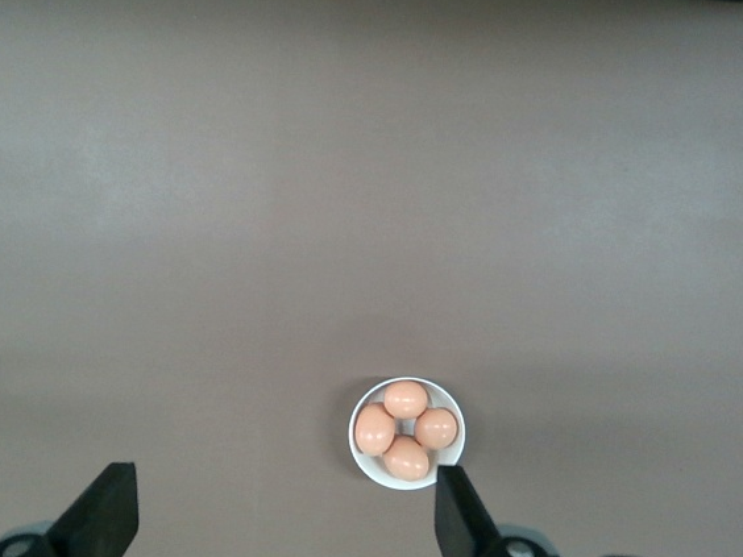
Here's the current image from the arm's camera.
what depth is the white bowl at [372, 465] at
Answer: approx. 52.8 cm
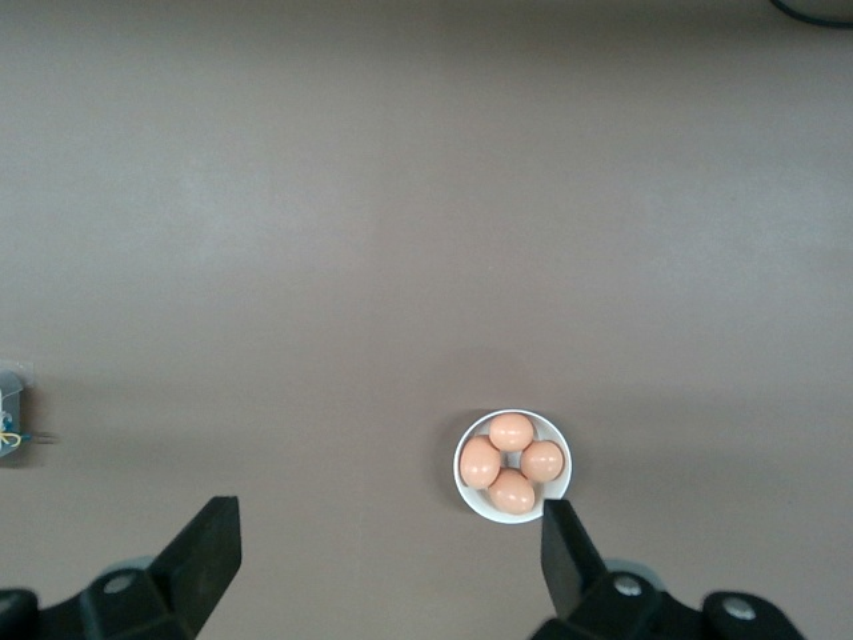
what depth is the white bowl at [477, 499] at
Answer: approx. 52.7 cm
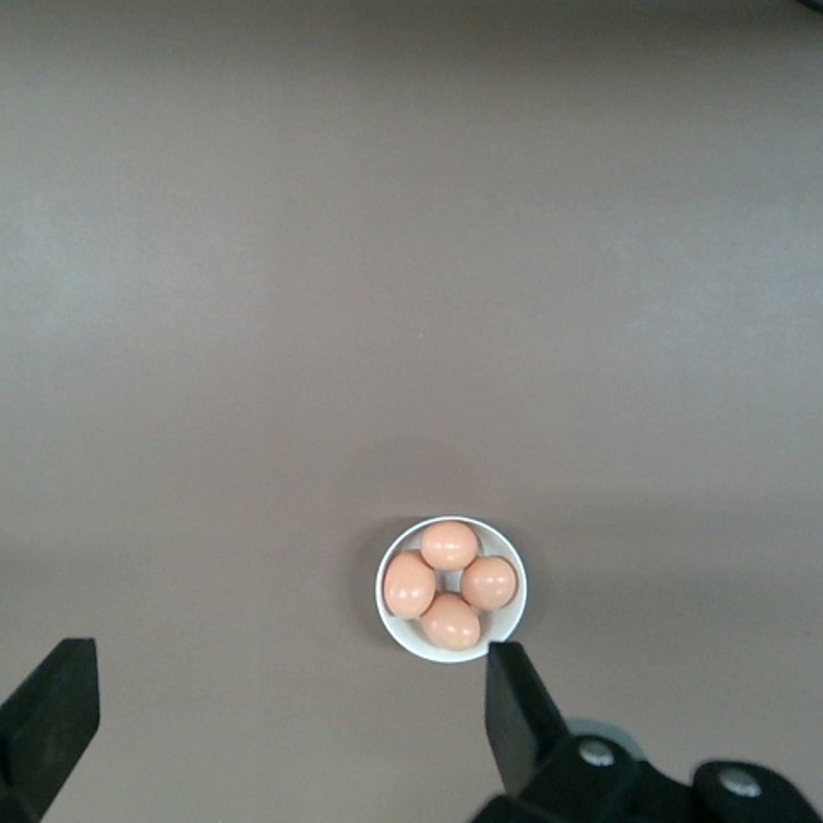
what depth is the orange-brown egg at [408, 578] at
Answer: approx. 52.2 cm
